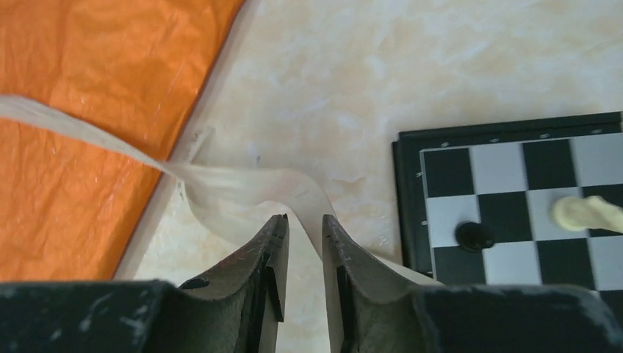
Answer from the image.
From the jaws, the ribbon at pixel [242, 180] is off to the left as seen in the photo.
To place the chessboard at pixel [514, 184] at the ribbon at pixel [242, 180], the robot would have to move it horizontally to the left in the image.
